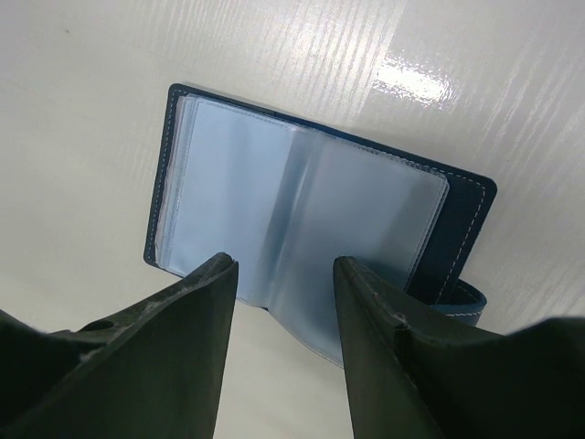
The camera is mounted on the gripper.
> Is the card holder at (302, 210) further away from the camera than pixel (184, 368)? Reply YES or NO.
YES
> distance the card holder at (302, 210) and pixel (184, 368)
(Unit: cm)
10.3 cm
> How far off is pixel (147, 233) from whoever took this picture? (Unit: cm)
19.8 cm
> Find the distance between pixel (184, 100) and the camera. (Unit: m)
0.172 m
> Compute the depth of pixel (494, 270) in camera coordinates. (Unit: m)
0.175 m
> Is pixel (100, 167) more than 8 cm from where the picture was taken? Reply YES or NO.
YES
